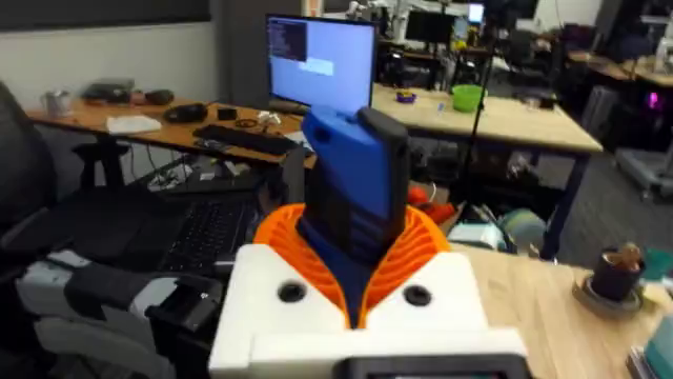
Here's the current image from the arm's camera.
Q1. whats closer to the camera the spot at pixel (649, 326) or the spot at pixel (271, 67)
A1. spot at pixel (649, 326)

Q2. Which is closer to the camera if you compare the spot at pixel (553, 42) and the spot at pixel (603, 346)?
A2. spot at pixel (603, 346)

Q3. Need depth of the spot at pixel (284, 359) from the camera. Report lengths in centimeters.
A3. 10.8

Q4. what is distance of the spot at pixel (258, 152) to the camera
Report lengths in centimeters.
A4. 165.3

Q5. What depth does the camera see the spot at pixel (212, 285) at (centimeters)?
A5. 44.5

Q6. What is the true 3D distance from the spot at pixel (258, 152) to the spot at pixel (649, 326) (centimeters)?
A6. 138.0

